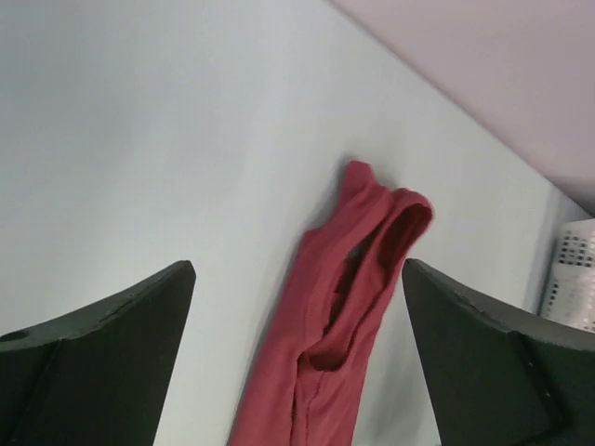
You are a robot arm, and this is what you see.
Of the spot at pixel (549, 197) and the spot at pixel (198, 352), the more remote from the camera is the spot at pixel (549, 197).
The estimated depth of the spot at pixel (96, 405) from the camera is 7.9 cm.
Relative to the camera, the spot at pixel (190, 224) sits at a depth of 26.8 cm.
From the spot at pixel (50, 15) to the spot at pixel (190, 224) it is 14.9 cm.
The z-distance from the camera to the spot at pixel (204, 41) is 25.8 cm.
